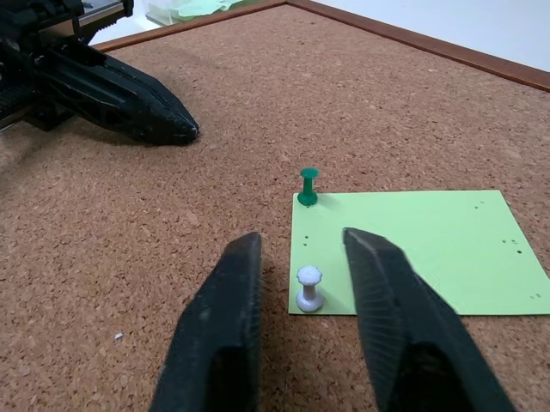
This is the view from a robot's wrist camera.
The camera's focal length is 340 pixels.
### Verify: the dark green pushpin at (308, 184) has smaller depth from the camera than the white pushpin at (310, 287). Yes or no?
No

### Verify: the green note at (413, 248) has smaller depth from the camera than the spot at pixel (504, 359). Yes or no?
No

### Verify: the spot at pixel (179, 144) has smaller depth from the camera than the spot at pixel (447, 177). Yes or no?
No

